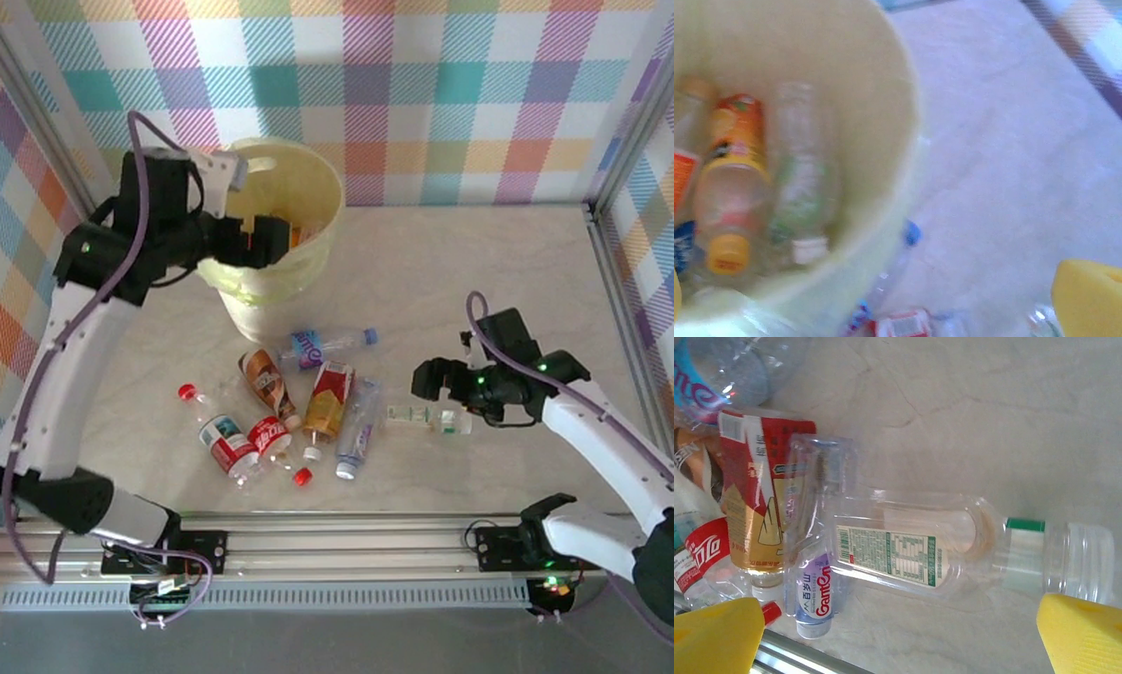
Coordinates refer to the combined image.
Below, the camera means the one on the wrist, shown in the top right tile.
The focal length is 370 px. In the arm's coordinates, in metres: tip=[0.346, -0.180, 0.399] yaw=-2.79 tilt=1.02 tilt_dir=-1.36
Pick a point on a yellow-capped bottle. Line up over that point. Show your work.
Yellow-capped bottle: pixel (733, 195)
Where the gripper would land: (821, 319)
Error right in the image ≈ -0.066 m
Error up in the image ≈ 0.110 m
Image right, in the arm's axes = (cos(yaw), sin(yaw)) = (cos(-2.79), sin(-2.79)) = (-0.939, -0.344)
Image up, in the arm's axes = (-sin(yaw), cos(yaw)) = (0.344, -0.939)
Move = error right · image right + error up · image up = -0.066 · (-0.939, -0.344) + 0.110 · (0.344, -0.939) = (0.100, -0.081) m
Target = tip + move = (0.346, -0.180) + (0.100, -0.081) = (0.446, -0.261) m
Length of the move = √(0.100² + (-0.081)²) = 0.129 m
Lined up to begin with (within 0.02 m)? 0.129 ≥ 0.02, so no
